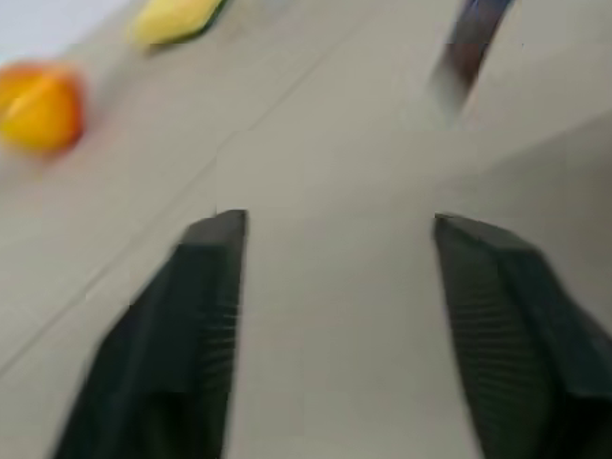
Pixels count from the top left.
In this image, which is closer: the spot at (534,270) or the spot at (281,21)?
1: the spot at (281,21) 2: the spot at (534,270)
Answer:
2
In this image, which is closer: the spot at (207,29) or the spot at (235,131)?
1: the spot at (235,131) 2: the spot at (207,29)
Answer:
1
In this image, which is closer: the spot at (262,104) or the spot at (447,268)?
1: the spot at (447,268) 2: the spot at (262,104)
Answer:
1
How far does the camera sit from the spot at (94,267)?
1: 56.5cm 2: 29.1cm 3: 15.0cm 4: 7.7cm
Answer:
2
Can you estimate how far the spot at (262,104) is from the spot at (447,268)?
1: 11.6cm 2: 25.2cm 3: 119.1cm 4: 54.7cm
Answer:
2
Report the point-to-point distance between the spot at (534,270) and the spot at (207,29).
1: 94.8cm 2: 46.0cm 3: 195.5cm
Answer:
2
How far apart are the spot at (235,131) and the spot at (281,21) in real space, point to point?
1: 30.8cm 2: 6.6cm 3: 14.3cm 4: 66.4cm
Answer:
3
